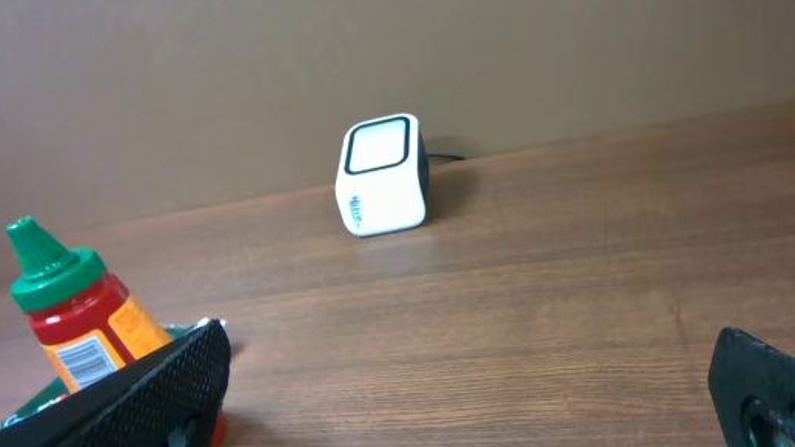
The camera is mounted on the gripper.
The camera is separated from the bottle by 10.4 inches.
Horizontally, the bottle is offset from the gripper to the left.
